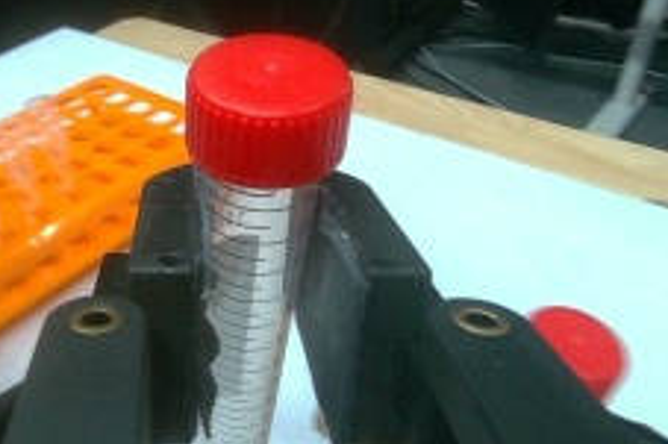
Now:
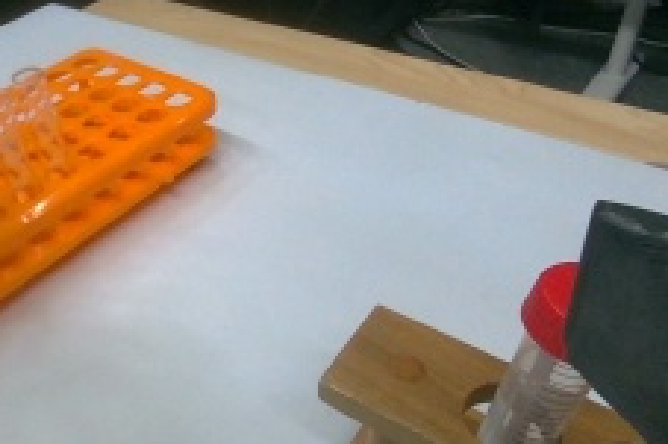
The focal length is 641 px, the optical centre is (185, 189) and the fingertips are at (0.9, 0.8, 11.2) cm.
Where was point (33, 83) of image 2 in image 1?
[45, 109]
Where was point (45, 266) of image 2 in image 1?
[52, 288]
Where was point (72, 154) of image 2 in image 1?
[81, 178]
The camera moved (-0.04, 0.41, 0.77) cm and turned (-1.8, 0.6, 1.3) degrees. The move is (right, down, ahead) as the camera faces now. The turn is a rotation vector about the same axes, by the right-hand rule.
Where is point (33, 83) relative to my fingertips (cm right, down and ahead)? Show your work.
In image 1: (45, 109)
Lens distortion: small
With the camera's turn undone = (45, 109) rotated by (1.8, -0.6, -1.3) degrees = (35, 92)
Parallax in y = 92 - 83 = 9 px, too small to triangulate
Depth by eye ≈ 29.9 cm
Right of the camera = (x - centre x) × depth / focal length = (33 - 185) × 29.9 / 641 = -7.1 cm
Down from the camera = (y - centre y) × depth / focal length = (83 - 189) × 29.9 / 641 = -4.9 cm
Offset = (right, down, depth) - fingertips = (-7.1, -4.9, 29.9) - (0.9, 0.8, 11.2) = (-8.0, -5.7, 18.7) cm
Between the fingers? no
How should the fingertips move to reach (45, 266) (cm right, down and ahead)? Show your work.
In image 1: (52, 288)
Lens distortion: small
With the camera's turn undone = (52, 288) rotated by (1.8, -0.6, -1.3) degrees = (48, 271)
Parallax in y = 271 - 266 = 5 px, too small to triangulate
Depth by eye ≈ 32.9 cm
Right of the camera = (x - centre x) × depth / focal length = (45 - 185) × 32.9 / 641 = -7.2 cm
Down from the camera = (y - centre y) × depth / focal length = (266 - 189) × 32.9 / 641 = 4.0 cm
Offset = (right, down, depth) - fingertips = (-7.2, 4.0, 32.9) - (0.9, 0.8, 11.2) = (-8.1, 3.2, 21.7) cm
Between the fingers? no
